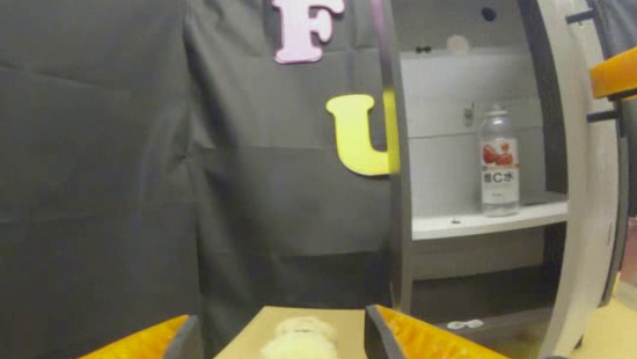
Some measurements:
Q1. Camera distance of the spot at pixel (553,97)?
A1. About 71.9 centimeters from the camera.

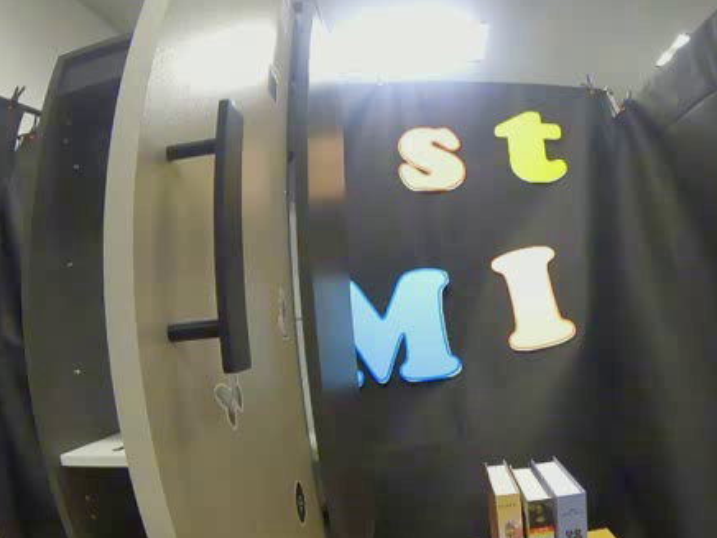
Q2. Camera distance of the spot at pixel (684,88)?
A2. About 32.5 centimeters from the camera.

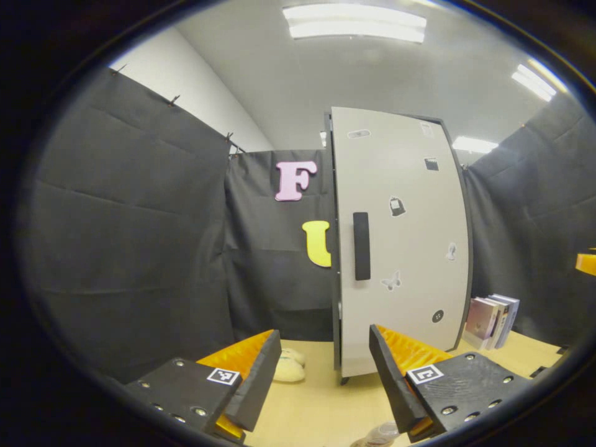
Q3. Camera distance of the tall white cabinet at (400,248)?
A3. About 34.4 centimeters from the camera.

